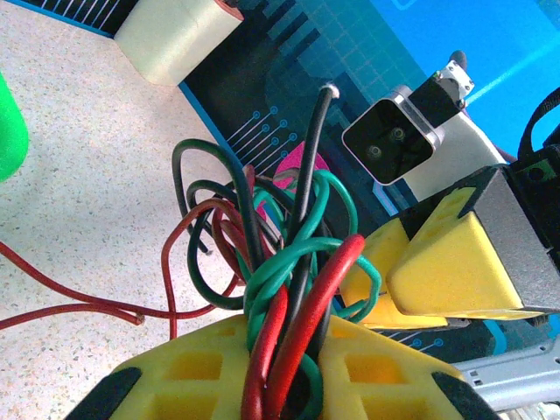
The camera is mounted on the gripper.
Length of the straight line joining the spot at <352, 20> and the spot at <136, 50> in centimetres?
roughly 42.0 centimetres

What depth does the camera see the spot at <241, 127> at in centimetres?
roughly 78.6 centimetres

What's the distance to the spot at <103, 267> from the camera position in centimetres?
roughly 35.4 centimetres

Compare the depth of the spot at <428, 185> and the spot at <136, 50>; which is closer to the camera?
the spot at <428, 185>

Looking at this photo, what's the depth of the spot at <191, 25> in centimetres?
roughly 59.6 centimetres

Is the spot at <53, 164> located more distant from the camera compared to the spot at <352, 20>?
nope

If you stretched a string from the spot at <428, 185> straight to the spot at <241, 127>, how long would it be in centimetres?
roughly 63.5 centimetres

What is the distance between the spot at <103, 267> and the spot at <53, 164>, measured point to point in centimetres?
roughly 13.2 centimetres

